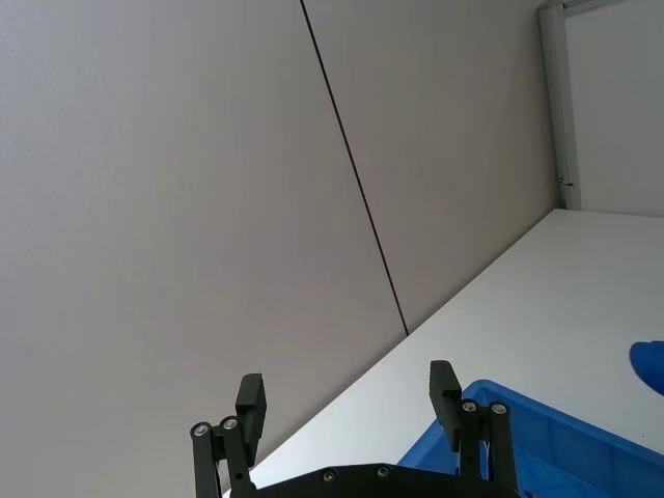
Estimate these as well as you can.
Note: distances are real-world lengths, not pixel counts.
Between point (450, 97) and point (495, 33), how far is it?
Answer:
13.9 centimetres
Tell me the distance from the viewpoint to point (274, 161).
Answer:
43.1 centimetres
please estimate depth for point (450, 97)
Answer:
57.4 centimetres
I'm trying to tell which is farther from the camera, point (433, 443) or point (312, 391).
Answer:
point (312, 391)
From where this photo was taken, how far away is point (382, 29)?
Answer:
49.0 centimetres
